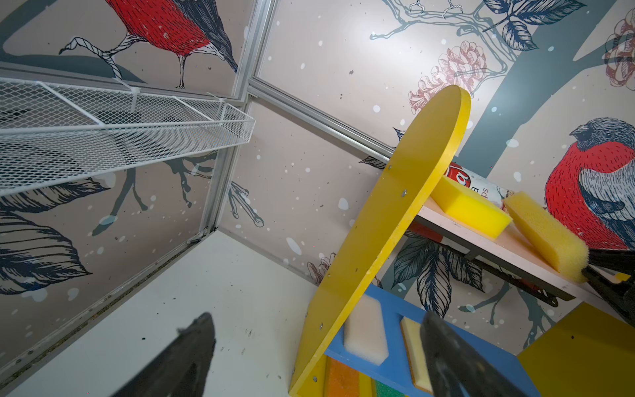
Give me the depth of the spot at pixel (561, 55).
17.7 inches

How far is the spot at pixel (94, 152) from me, looking through this camera?
9.6 inches

What is the Euclidean distance between the spot at pixel (305, 337) and the spot at pixel (99, 383)?
13.0 inches

Need depth of the spot at pixel (305, 337) from the camera.
18.5 inches

Say whether the spot at pixel (106, 157) sits closer to the lens than the spot at pixel (99, 383) does. Answer yes or no.
yes

Is the spot at pixel (377, 212) set back farther from the camera than the spot at pixel (248, 168)? Answer yes or no.
no

